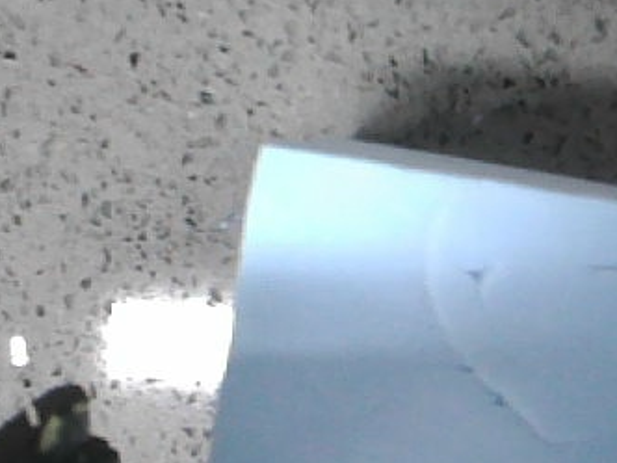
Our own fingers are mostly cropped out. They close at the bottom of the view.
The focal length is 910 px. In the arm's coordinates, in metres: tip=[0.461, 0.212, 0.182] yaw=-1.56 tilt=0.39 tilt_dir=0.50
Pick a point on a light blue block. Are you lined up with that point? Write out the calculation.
Light blue block: at (471, 337)
Going straight down, the gripper lands at: (414, 442)
Error right in the image ≈ 0.007 m
Error up in the image ≈ 0.013 m
Image right, in the arm's axes = (cos(yaw), sin(yaw)) = (cos(-1.56), sin(-1.56)) = (0.011, -1.000)
Image up, in the arm's axes = (-sin(yaw), cos(yaw)) = (1.000, 0.011)
Move = error right × image right + error up × image up = 0.007 × (0.011, -1.000) + 0.013 × (1.000, 0.011) = (0.013, -0.007) m
Target = tip + move = (0.461, 0.212) + (0.013, -0.007) = (0.474, 0.205) m
Length of the move = √(0.013² + (-0.007)²) = 0.015 m
Lined up (within 0.02 m)? 0.015 < 0.02, so yes
